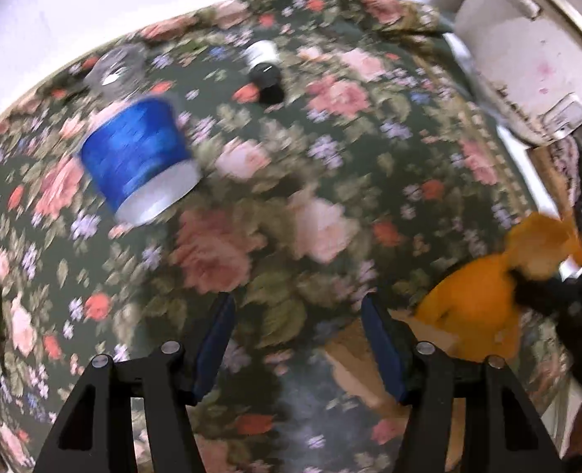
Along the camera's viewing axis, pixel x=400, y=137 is 192 millimetres out.
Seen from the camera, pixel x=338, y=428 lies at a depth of 124 millimetres.
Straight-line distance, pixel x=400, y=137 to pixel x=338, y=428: 223 millimetres.
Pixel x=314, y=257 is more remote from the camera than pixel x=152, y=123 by 50 millimetres.
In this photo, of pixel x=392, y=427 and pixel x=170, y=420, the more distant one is pixel x=392, y=427.
